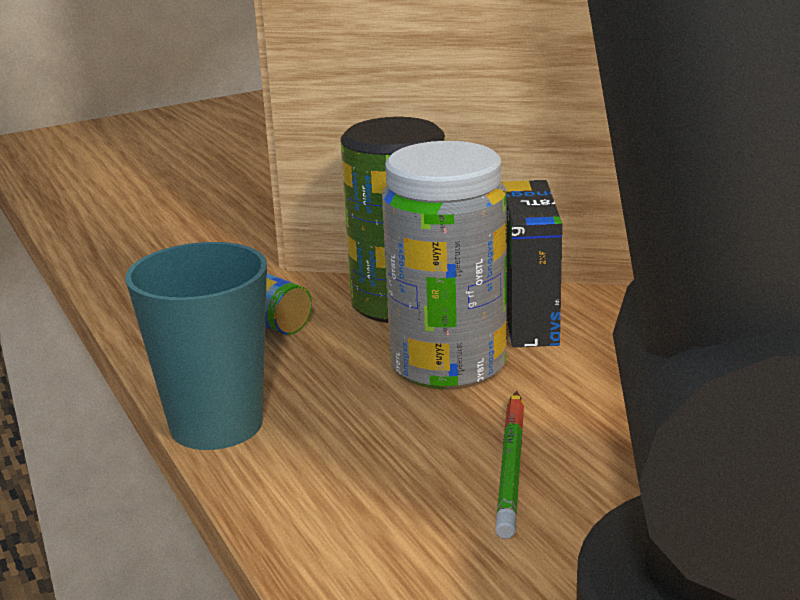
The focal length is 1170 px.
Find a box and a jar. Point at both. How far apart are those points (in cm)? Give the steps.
Box: pixel (533, 264), depth ≈ 70.2 cm
Jar: pixel (445, 263), depth ≈ 64.2 cm
Offset across the image ≈ 5.5 cm
Depth offset = 70.2 - 64.2 = 6.0 cm
Distance = √(offset across the image² + depth offset²) = √(5.5² + 6.0²) = 8.1 cm
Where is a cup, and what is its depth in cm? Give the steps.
Pixel: (204, 338)
Edges: (196, 243), (196, 448)
Apparent size = 448 - 243 = 205 px
Physical size ≈ 11.3 cm
Depth = focal length · physical size / apparent size = 1170 · 11.3 / 205 = 64.5 cm
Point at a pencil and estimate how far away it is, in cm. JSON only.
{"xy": [510, 468], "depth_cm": 59.3}
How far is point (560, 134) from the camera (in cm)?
76.4
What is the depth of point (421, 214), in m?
0.632
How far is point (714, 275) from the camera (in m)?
0.381
